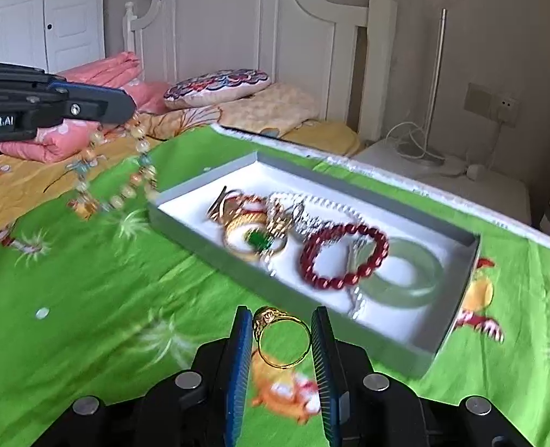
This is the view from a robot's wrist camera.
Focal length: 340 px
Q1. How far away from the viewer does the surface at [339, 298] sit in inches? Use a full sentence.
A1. Seen from the camera, the surface at [339, 298] lies at a depth of 10.1 inches.

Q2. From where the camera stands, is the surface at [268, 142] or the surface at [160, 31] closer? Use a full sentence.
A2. When the surface at [268, 142] and the surface at [160, 31] are compared by distance to the camera, the closer is the surface at [268, 142].

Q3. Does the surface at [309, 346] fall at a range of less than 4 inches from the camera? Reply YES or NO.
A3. NO

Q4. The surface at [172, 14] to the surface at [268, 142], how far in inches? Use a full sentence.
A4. The segment joining the surface at [172, 14] and the surface at [268, 142] has a length of 52.4 inches.

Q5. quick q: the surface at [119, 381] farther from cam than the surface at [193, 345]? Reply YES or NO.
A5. NO

